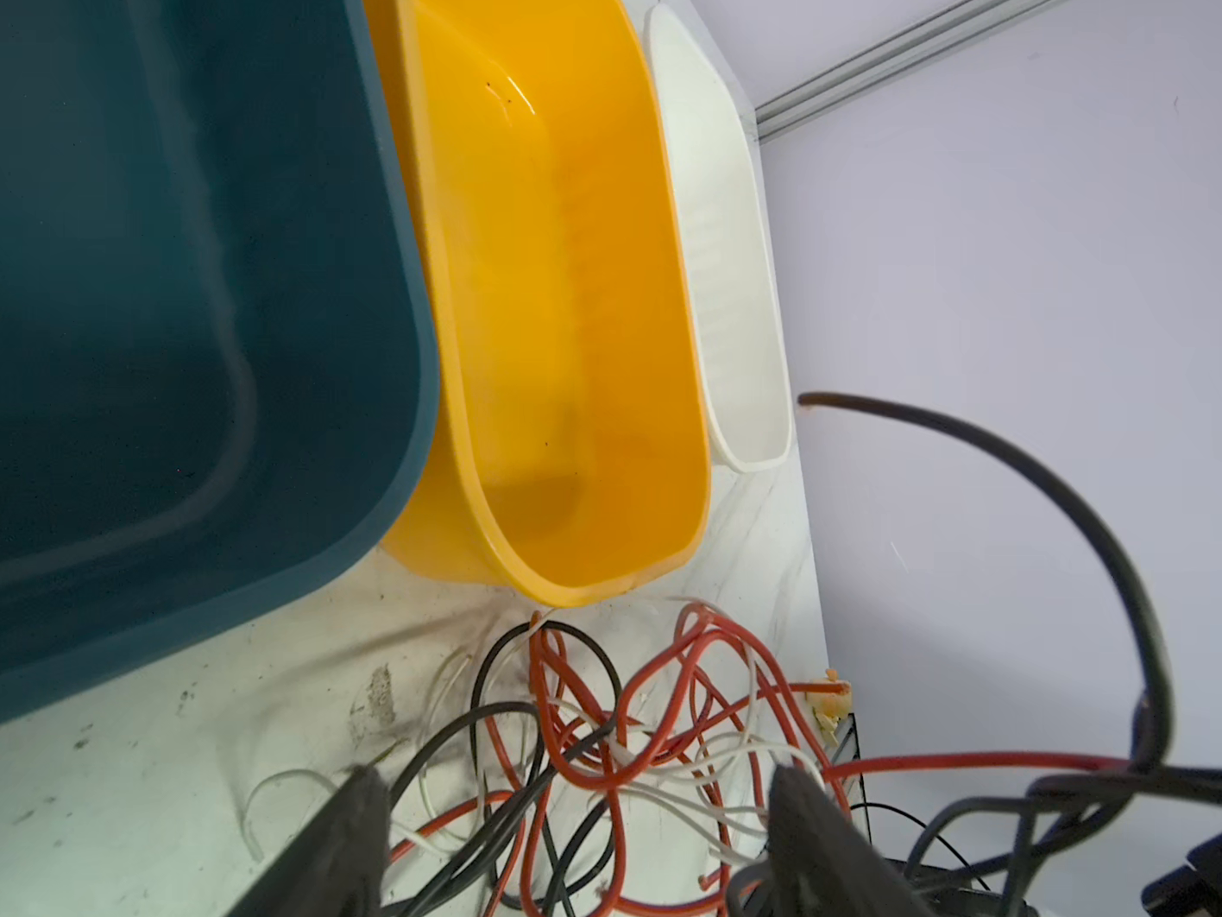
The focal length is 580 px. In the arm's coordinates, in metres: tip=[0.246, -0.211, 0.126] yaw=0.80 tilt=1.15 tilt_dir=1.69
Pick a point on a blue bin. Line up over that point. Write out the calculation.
Blue bin: at (104, 337)
Spot straight below the gripper: (240, 761)
Gap right in the picture ≈ -0.052 m
Gap up in the picture ≈ 0.092 m
Picture right, in the arm's axes = (cos(yaw), sin(yaw)) = (cos(0.80), sin(0.80)) = (0.697, 0.717)
Picture up, in the arm's axes = (-sin(yaw), cos(yaw)) = (-0.717, 0.697)
Move = gap right × picture right + gap up × picture up = -0.052 × (0.697, 0.717) + 0.092 × (-0.717, 0.697) = (-0.102, 0.027) m
Goal = tip + move = (0.246, -0.211) + (-0.102, 0.027) = (0.144, -0.184) m
Length of the move = √((-0.102)² + 0.027²) = 0.106 m
Lined up before moving (within 0.02 m)? 0.106 ≥ 0.02, so no
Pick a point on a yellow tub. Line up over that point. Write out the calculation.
Yellow tub: at (564, 488)
Spot straight below the gripper: (240, 761)
Gap right in the picture ≈ 0.132 m
Gap up in the picture ≈ 0.101 m
Picture right, in the arm's axes = (cos(yaw), sin(yaw)) = (cos(0.80), sin(0.80)) = (0.697, 0.717)
Picture up, in the arm's axes = (-sin(yaw), cos(yaw)) = (-0.717, 0.697)
Move = gap right × picture right + gap up × picture up = 0.132 × (0.697, 0.717) + 0.101 × (-0.717, 0.697) = (0.020, 0.165) m
Goal = tip + move = (0.246, -0.211) + (0.020, 0.165) = (0.266, -0.046) m
Length of the move = √(0.020² + 0.165²) = 0.166 m
Lined up before moving (within 0.02 m)? 0.166 ≥ 0.02, so no
